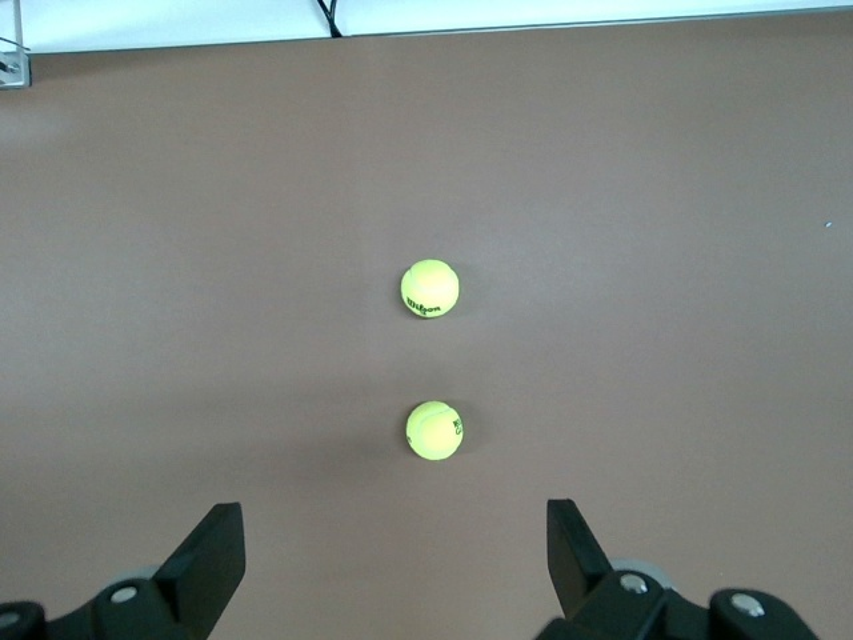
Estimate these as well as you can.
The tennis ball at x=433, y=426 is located 43 cm from the end effector's fingertips.
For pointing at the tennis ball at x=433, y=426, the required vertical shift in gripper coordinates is down.
